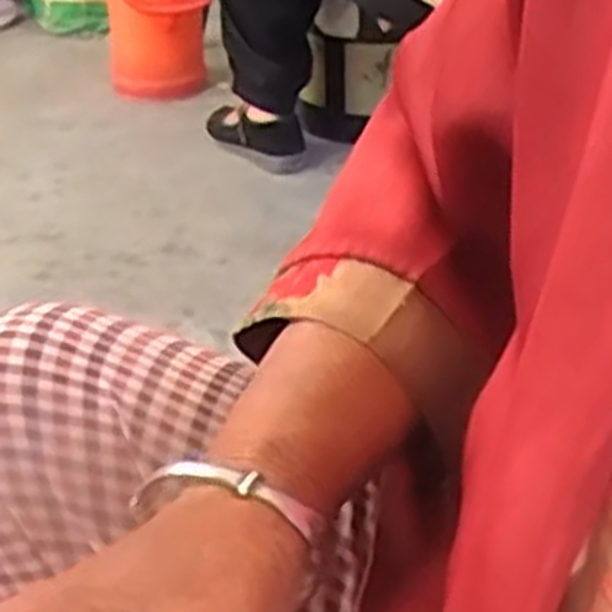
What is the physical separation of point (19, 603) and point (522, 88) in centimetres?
17.1

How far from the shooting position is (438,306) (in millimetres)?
342

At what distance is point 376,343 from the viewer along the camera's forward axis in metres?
0.33

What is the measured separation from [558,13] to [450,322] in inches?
4.69

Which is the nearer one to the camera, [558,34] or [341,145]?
[558,34]

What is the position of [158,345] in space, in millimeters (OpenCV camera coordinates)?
(-56, 15, 399)

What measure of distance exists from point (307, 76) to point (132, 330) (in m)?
1.18

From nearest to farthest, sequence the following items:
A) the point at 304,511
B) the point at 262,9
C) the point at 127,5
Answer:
the point at 304,511 → the point at 262,9 → the point at 127,5

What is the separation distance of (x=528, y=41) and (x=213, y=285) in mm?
1102

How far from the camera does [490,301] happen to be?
1.124 feet

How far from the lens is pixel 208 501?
278 mm

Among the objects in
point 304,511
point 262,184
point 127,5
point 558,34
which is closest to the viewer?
point 558,34

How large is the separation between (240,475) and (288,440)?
1.8cm

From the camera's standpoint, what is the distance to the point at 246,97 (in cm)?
159.4

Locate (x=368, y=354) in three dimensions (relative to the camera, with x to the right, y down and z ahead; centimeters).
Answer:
(1.9, 1.5, 32.6)

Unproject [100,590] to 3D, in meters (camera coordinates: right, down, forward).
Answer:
(-0.048, 0.066, 0.246)

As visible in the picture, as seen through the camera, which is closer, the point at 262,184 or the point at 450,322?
the point at 450,322

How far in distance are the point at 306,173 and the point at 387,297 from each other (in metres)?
1.31

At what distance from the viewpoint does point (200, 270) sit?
1377 millimetres

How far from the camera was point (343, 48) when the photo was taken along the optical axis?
158.1 centimetres

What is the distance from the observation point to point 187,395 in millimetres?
383

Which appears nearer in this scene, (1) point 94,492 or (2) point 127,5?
(1) point 94,492

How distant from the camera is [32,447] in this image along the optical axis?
358mm
